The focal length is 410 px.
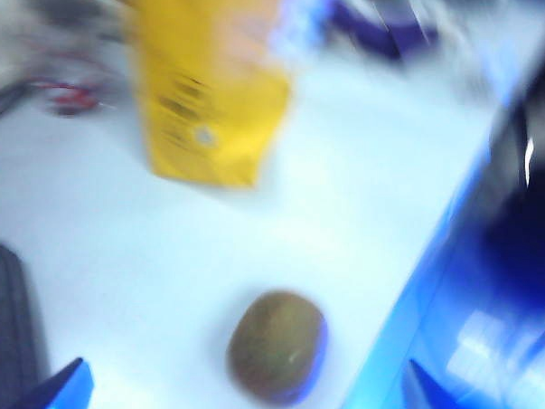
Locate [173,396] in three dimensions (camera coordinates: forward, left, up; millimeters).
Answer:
(267, 63, -123)

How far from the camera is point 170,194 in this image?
361 mm

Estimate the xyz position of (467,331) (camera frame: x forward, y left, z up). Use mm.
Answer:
(299, -143, -93)

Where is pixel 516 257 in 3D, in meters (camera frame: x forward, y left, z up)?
(0.338, -0.203, -0.044)

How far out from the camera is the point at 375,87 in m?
0.466

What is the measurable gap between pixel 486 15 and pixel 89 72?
0.521m

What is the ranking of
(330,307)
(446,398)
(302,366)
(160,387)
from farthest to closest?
(330,307)
(160,387)
(302,366)
(446,398)

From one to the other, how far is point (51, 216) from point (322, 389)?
0.822 feet

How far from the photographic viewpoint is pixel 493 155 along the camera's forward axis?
408mm

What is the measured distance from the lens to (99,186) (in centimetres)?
36.2

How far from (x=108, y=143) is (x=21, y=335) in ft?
0.620

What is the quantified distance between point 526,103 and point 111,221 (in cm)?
45.3

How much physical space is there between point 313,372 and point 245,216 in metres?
0.147

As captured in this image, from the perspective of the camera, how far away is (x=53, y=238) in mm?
331

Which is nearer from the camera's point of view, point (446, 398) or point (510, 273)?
point (446, 398)

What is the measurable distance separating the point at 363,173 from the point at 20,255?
29.5 cm

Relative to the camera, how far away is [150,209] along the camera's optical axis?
0.351m

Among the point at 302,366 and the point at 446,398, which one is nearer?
the point at 446,398

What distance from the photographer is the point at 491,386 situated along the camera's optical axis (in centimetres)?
27.7

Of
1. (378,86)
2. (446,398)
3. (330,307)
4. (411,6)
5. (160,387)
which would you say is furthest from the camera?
(411,6)

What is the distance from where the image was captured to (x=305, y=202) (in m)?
0.363

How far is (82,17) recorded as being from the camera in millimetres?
446

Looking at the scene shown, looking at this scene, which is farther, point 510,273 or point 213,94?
point 510,273
